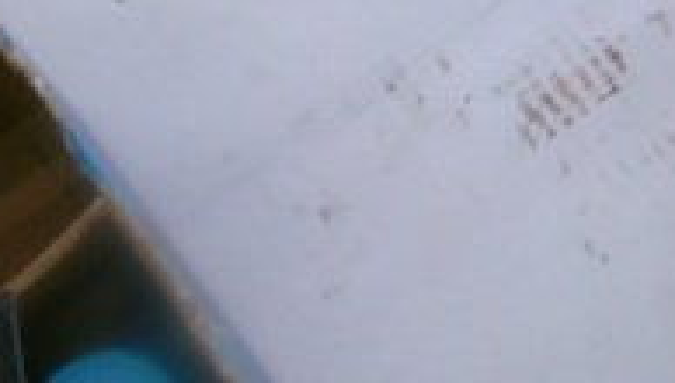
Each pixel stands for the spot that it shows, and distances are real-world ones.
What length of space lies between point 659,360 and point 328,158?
0.20m

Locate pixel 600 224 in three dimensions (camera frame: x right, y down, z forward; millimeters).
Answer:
(139, 19, 410)

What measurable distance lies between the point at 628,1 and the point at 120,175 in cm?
28.6

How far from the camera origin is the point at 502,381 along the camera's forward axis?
391 mm

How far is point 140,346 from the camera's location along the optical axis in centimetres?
36.7

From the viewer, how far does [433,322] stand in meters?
0.39

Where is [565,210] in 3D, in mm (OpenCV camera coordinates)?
(120, 11, 410)

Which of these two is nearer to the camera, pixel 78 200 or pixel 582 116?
pixel 78 200

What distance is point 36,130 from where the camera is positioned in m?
0.38

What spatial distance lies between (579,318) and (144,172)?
9.42 inches

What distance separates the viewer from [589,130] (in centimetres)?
41.7

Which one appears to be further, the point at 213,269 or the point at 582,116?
the point at 582,116

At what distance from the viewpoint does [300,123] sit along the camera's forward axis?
40.0cm

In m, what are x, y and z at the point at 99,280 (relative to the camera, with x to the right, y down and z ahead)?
(-0.120, 0.045, 0.371)

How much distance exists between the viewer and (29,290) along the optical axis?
35.8cm

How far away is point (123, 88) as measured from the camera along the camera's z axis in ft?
1.29

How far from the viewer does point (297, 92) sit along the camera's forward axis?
40.2 centimetres

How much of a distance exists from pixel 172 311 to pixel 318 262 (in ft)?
0.26

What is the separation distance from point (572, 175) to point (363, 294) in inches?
5.07

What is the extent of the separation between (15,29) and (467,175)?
0.25 meters

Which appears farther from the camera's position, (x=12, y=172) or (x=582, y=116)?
(x=582, y=116)
